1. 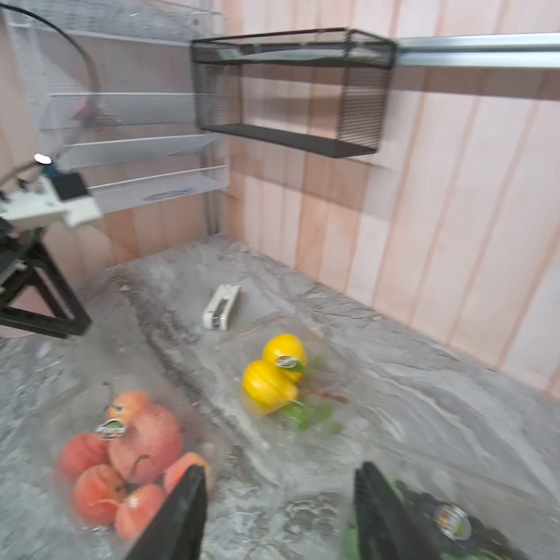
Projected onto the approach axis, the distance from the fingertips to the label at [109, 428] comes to 193 millimetres.
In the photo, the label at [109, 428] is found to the left of the gripper.
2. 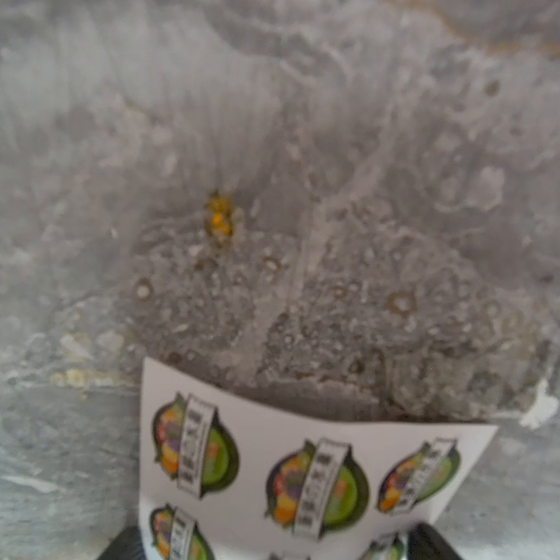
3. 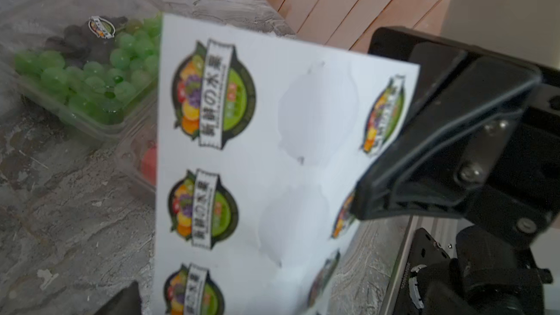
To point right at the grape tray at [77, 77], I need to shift 177 millimetres left and 15 millimetres up.
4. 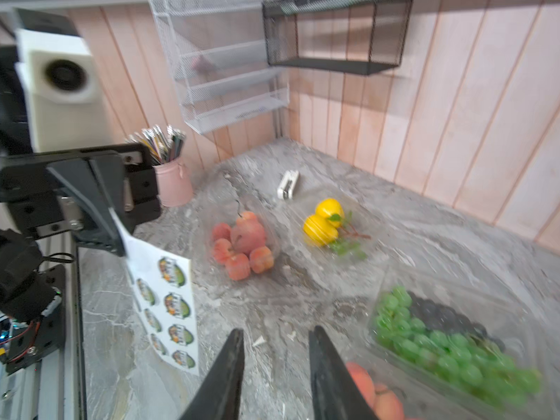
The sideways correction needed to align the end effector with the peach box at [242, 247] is 72 millimetres left.
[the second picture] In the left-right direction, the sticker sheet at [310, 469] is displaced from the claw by 6 millimetres right.
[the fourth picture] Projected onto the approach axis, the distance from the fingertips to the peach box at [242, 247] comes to 297 millimetres.
